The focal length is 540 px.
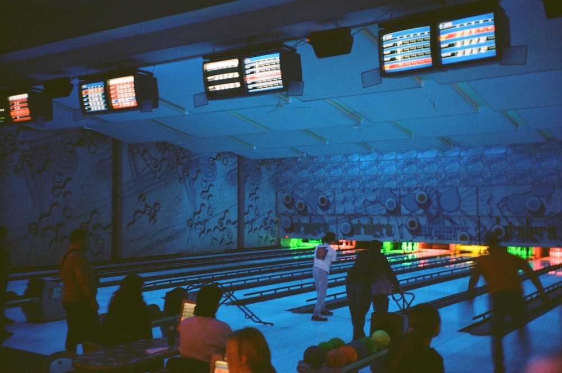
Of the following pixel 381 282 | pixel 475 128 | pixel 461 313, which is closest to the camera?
pixel 381 282

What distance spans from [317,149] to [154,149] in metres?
4.89

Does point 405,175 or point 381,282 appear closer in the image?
point 381,282

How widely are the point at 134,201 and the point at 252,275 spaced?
5002 millimetres

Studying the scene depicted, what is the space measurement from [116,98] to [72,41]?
78 cm

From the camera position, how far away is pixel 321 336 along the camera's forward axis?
6090 millimetres

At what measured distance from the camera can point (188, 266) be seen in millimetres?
12945

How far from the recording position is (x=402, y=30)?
4.31m

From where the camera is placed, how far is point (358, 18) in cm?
491

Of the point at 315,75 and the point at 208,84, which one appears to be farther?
the point at 315,75

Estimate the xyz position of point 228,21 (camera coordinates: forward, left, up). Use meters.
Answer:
(5.26, 0.51, 1.60)

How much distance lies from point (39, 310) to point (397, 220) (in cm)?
1318

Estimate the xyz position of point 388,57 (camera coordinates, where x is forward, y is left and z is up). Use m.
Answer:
(4.40, -0.87, 1.04)

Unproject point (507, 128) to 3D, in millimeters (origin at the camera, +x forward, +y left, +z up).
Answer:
(12273, -5125, 1311)

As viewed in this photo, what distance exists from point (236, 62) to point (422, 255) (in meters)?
13.1

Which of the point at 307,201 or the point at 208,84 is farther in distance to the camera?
the point at 307,201

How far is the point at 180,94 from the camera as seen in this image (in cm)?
998

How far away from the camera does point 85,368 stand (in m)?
3.08

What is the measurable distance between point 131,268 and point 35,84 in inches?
246

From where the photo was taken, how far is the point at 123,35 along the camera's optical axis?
5.66 meters

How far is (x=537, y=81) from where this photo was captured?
8391 mm

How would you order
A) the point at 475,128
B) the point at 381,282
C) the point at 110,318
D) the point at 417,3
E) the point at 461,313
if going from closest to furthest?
the point at 110,318, the point at 417,3, the point at 381,282, the point at 461,313, the point at 475,128

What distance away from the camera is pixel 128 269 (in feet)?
39.6
